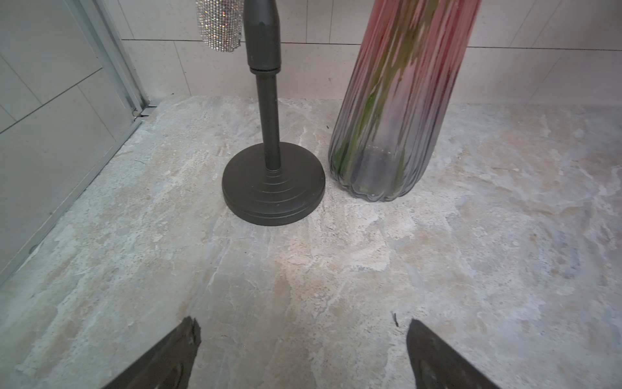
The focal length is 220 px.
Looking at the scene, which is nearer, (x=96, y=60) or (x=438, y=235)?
(x=438, y=235)

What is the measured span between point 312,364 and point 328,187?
147 mm

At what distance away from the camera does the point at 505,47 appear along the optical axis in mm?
364

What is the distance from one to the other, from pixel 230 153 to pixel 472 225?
27.2 centimetres

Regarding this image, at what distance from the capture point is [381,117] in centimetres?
18.4

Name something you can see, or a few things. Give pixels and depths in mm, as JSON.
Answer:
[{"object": "black stand", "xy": [273, 182], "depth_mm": 227}, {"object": "reddish-grey vase", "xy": [386, 134], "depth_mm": 190}]

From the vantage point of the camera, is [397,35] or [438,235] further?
[438,235]

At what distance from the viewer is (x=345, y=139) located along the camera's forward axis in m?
0.215

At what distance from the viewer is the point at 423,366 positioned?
82mm

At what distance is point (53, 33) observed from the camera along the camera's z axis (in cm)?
24.6

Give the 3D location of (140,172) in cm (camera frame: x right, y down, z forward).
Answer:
(-19.0, -2.6, 24.9)

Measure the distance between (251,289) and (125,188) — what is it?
182mm

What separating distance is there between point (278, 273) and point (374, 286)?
3.04 inches

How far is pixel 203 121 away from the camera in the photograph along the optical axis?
0.315 m

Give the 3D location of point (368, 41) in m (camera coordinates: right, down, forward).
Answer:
(0.048, -0.113, 0.168)

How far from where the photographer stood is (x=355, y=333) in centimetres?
15.2

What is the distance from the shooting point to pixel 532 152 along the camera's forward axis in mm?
283

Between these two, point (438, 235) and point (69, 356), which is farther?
point (438, 235)
